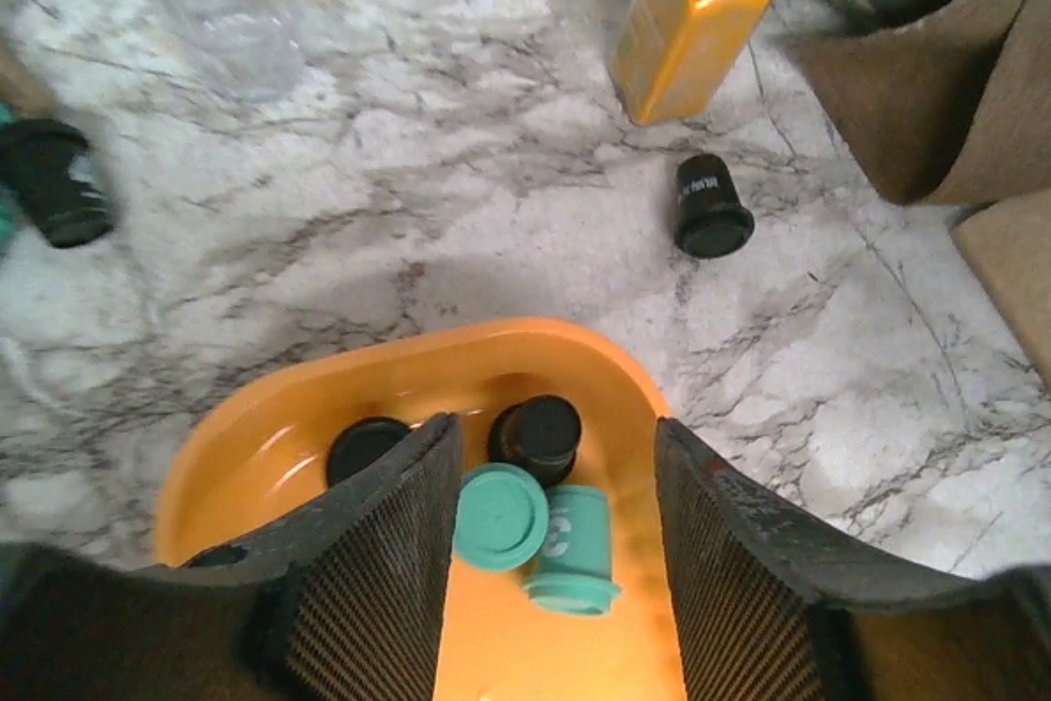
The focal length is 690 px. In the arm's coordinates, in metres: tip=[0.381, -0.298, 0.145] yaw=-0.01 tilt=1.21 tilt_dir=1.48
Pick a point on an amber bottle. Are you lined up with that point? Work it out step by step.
Amber bottle: pixel (693, 18)
Where the gripper would land if lowered vertically: (489, 484)
Error right in the image ≈ 0.072 m
Error up in the image ≈ 0.182 m
Image right, in the arm's axes = (cos(yaw), sin(yaw)) = (cos(-0.01), sin(-0.01)) = (1.000, -0.010)
Image up, in the arm's axes = (-sin(yaw), cos(yaw)) = (0.010, 1.000)
Move = error right × image right + error up × image up = 0.072 × (1.000, -0.010) + 0.182 × (0.010, 1.000) = (0.074, 0.181) m
Goal = tip + move = (0.381, -0.298) + (0.074, 0.181) = (0.455, -0.117) m
Length of the move = √(0.074² + 0.181²) = 0.196 m
Lined up (within 0.02 m)? 0.196 ≥ 0.02, so no
